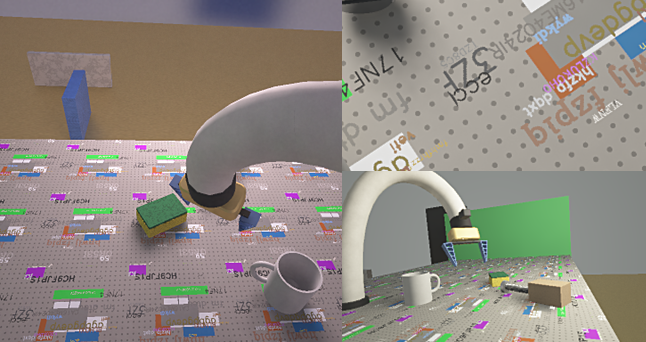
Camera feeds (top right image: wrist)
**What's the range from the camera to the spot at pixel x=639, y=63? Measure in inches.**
10.2 in

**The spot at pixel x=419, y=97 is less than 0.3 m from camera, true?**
Yes

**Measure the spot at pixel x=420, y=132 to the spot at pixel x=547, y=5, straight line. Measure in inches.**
4.1 in

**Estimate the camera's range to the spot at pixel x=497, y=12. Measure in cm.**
26.1 cm

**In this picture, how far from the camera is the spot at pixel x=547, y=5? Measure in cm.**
26.4 cm

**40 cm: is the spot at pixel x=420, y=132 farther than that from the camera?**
No

